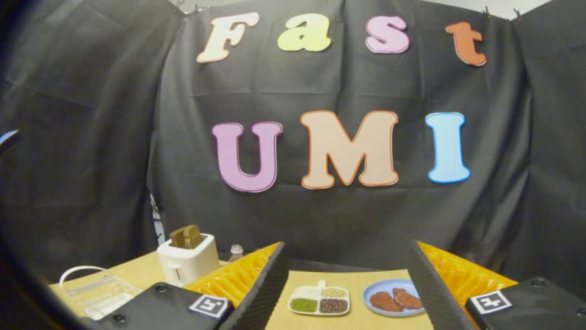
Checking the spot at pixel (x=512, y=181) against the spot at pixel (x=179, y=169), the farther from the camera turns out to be the spot at pixel (x=179, y=169).
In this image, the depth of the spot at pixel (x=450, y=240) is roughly 0.693 meters.
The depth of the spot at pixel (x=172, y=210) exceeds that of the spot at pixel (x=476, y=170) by 0.301 meters.
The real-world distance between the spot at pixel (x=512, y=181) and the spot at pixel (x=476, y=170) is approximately 0.190 meters.
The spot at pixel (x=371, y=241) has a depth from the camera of 0.802 meters.
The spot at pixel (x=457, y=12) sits 0.743 meters from the camera.
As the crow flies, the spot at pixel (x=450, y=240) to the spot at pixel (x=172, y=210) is 1.159 meters.
